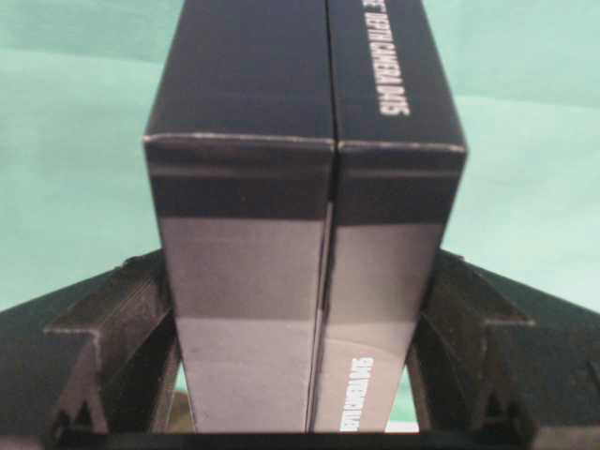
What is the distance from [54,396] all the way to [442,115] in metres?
0.067

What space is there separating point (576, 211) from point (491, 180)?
0.176ft

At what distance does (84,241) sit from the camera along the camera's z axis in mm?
368

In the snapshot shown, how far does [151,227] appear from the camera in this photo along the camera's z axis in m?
0.361

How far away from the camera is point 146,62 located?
0.314m

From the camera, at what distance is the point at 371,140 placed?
0.086m

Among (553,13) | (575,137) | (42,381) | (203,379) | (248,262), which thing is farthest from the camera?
(575,137)

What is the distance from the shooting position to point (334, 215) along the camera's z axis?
96 millimetres

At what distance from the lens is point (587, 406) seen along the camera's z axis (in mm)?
79

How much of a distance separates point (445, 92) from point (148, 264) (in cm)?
6.8

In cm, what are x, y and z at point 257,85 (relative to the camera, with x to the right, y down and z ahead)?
(-0.6, -2.2, 9.2)

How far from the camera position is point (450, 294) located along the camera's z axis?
108 millimetres

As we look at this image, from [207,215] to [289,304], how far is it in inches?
1.08

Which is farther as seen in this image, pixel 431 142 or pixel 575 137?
pixel 575 137

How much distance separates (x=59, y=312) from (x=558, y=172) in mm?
302

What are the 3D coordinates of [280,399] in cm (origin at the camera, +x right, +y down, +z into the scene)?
(-0.3, 3.7, 13.7)

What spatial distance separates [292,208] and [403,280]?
28 millimetres

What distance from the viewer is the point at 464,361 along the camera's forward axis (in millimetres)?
103

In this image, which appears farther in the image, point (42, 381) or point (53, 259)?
point (53, 259)

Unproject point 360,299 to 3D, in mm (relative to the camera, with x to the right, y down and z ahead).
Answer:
(12, 12, 113)

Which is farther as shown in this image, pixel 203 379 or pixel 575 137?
pixel 575 137

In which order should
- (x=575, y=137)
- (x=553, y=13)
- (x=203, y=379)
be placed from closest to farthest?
(x=203, y=379)
(x=553, y=13)
(x=575, y=137)

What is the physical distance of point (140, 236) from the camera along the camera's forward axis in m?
0.365
